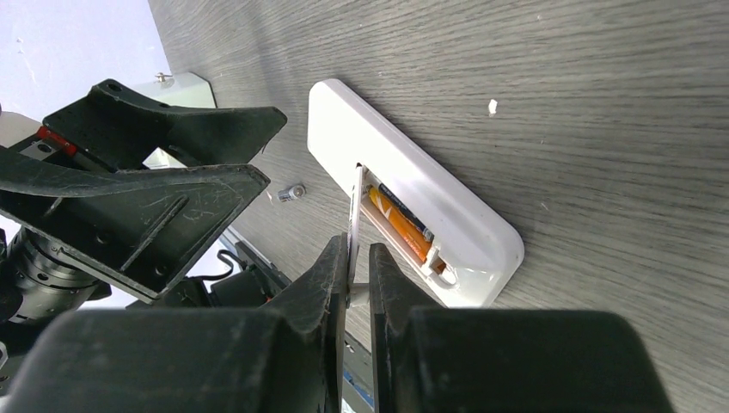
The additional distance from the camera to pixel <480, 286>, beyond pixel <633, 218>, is 35 millimeters.
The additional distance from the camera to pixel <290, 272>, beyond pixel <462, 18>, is 270 millimeters.
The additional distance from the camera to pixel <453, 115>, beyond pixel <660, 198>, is 47 millimeters.
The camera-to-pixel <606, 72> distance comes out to 95 millimeters.
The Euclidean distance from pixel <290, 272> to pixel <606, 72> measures 347 millimeters.
